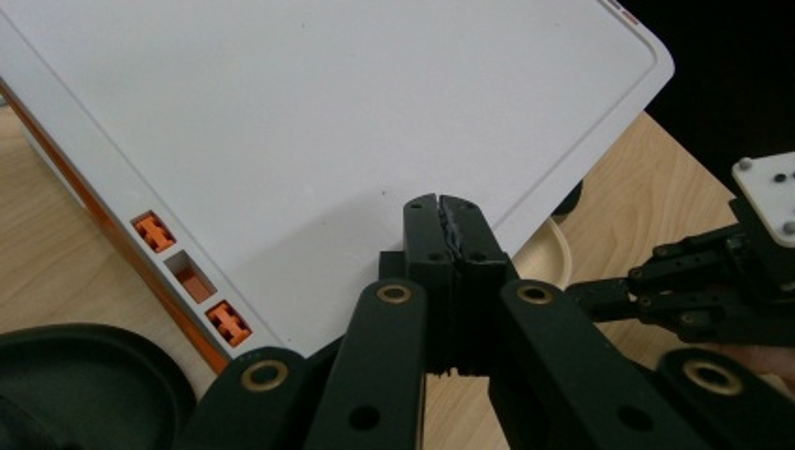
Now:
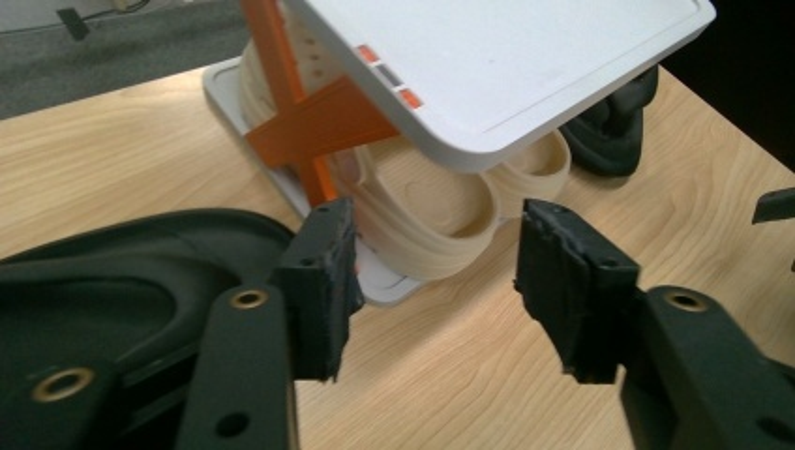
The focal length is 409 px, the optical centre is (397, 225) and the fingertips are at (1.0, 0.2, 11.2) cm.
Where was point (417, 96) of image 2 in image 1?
[240, 316]
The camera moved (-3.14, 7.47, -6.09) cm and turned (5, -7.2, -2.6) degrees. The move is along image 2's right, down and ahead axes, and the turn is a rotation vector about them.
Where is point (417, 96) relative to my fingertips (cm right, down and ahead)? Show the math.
Match in image 1: (240, 316)
Lens distortion: small
Corrected for the turn = (240, 316) rotated by (-5, 7.2, 2.6) degrees = (289, 344)
Disparity in y = 344 − 96 = 248 px
Pixels from centre = 344 − 225 = 119 px
Depth = (focal length × move down − pixels from centre × move ahead) / disparity = (409 × 7.47 − 119 × (-6.09)) / 248 = (3055.23 − (-724.71)) / 248 = 3779.94 / 248 = 15.2 cm
Right of the camera = (x − centre x) × depth / focal length = (417 − 397) × 15.2 / 409 = 0.7 cm
Down from the camera = (y − centre y) × depth / focal length = (96 − 225) × 15.2 / 409 = -4.8 cm
From the fingertips = (right, down, depth) − fingertips = (0.7, -4.8, 15.2) − (1.0, 0.2, 11.2) = (-0.3, -5.0, 4.0) cm
Is that point where the fingertips would close? no
